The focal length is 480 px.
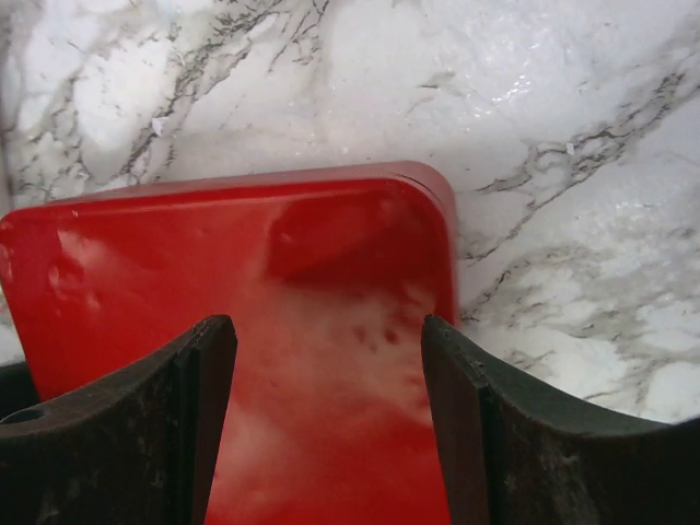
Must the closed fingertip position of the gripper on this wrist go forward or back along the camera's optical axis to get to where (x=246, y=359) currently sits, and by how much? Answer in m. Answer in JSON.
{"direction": "forward", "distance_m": 0.028}

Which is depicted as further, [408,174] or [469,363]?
[408,174]

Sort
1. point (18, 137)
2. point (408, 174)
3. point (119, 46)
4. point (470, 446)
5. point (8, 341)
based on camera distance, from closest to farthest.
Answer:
1. point (470, 446)
2. point (408, 174)
3. point (119, 46)
4. point (18, 137)
5. point (8, 341)

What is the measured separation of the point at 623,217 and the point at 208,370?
173mm

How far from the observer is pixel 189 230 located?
16.6 centimetres

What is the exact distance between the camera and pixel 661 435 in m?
0.041

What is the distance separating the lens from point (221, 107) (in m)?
0.224

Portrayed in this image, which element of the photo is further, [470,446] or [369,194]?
[369,194]

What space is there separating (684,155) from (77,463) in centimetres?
21.8

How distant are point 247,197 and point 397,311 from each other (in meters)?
0.063

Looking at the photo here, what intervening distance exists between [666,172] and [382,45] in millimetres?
125

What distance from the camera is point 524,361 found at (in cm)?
22.2

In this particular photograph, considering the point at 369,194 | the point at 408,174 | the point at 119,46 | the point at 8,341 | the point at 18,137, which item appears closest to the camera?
the point at 369,194

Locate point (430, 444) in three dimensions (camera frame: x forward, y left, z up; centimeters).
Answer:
(17.1, -2.9, -6.6)

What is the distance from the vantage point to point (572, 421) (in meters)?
0.066

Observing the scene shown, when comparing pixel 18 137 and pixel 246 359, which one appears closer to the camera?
pixel 246 359

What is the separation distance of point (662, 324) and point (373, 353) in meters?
0.131

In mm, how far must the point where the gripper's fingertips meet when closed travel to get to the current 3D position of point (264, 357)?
39

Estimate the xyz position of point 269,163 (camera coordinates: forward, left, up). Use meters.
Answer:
(0.226, 0.038, 0.047)

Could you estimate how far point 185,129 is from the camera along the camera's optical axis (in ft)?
0.758

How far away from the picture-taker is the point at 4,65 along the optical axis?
24.5 cm

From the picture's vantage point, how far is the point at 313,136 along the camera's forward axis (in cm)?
21.7

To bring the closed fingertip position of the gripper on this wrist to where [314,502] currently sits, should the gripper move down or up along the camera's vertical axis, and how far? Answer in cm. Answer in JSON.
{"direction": "down", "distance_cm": 7.7}

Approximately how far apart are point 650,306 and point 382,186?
137 mm

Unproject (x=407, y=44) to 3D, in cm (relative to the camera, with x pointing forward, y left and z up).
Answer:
(19.7, -2.4, 9.1)

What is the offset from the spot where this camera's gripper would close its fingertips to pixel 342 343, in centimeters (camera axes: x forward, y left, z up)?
(1.7, -0.5, -0.9)

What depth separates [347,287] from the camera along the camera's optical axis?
0.523 feet
